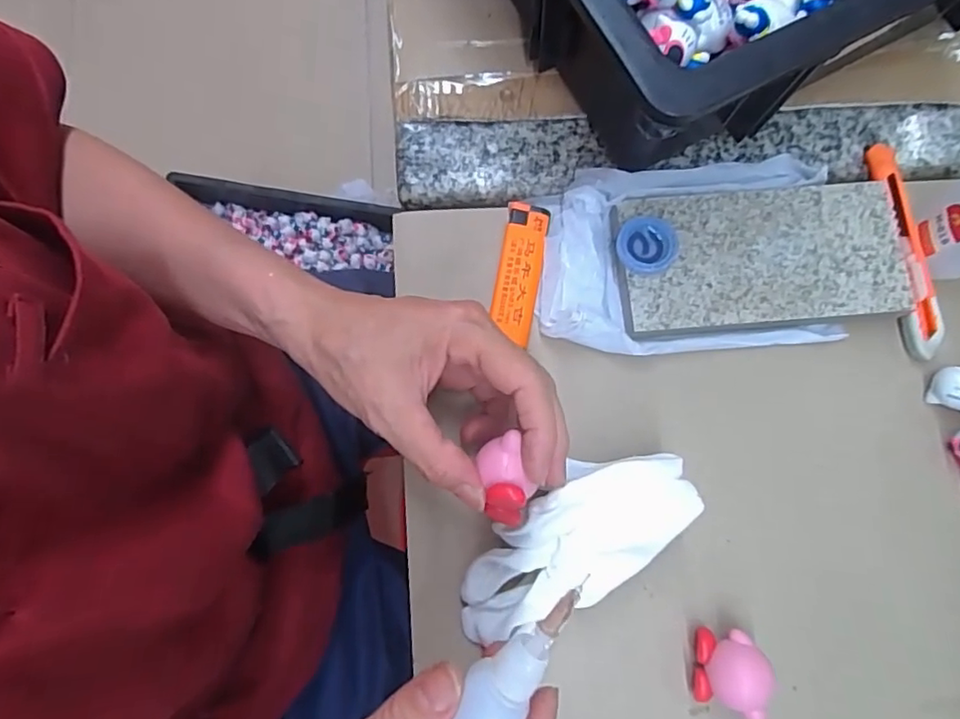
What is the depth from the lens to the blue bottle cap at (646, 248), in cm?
30.9
